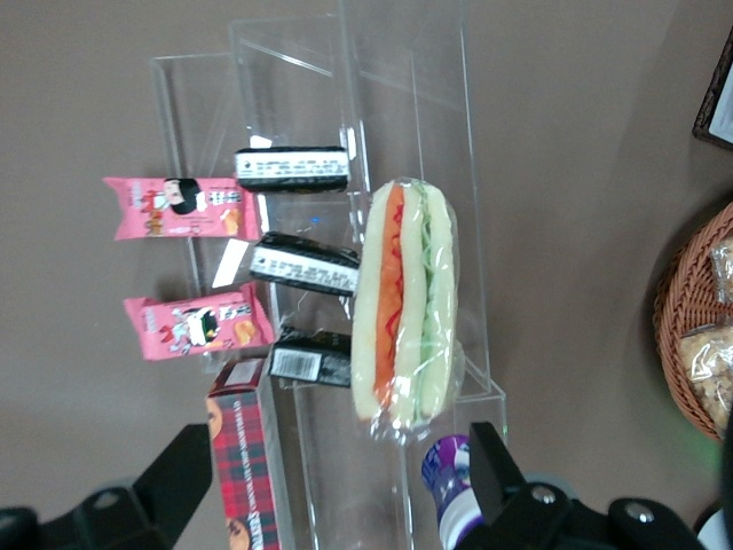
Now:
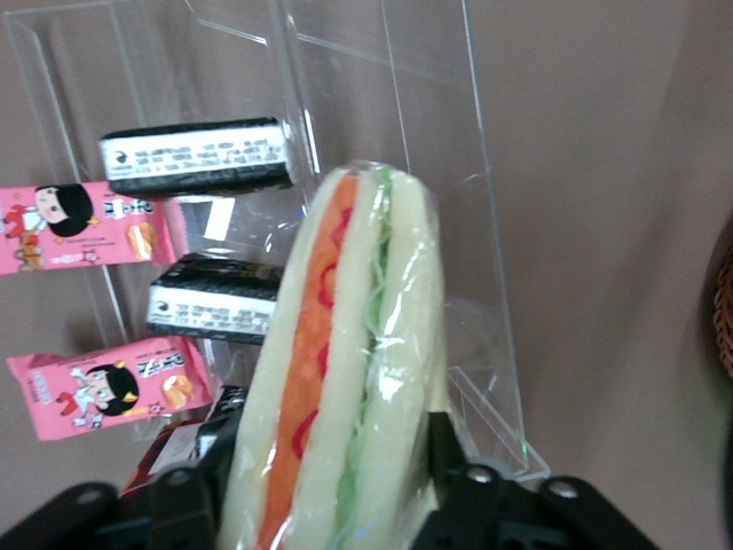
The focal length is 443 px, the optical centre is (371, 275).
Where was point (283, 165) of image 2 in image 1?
[345, 177]
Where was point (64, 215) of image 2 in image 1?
[182, 200]
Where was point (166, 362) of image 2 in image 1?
[239, 310]
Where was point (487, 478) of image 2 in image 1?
on the gripper
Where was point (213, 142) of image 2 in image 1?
[304, 159]
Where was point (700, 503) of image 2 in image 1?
[636, 468]
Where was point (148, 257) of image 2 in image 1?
[234, 233]
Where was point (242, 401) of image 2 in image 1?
[299, 333]
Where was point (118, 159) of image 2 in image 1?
[245, 166]
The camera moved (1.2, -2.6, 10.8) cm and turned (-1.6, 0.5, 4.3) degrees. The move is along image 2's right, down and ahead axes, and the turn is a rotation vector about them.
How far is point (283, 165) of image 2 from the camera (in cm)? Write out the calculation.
Match in image 1: (345, 177)
Lens distortion: small
Corrected for the turn = (345, 177) rotated by (1.6, -0.5, -4.3) degrees = (333, 166)
Shift in x = 333 - 283 = 50 px
Pixels from centre = 333 - 371 = -38 px
Depth = (focal length * move right - pixels from centre * move ahead) / shift = (443 * 1.2 - (-38) * 10.8) / 50 = (531.6 - (-410.4)) / 50 = 942 / 50 = 18.8 cm
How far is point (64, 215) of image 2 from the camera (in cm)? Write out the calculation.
Match in image 1: (182, 200)
Lens distortion: small
Corrected for the turn = (182, 200) rotated by (1.6, -0.5, -4.3) degrees = (171, 202)
Shift in x = 171 - 64 = 107 px
Pixels from centre = 171 - 371 = -200 px
Depth = (focal length * move right - pixels from centre * move ahead) / shift = (443 * 1.2 - (-200) * 10.8) / 107 = (531.6 - (-2160)) / 107 = 2691.6 / 107 = 25.2 cm
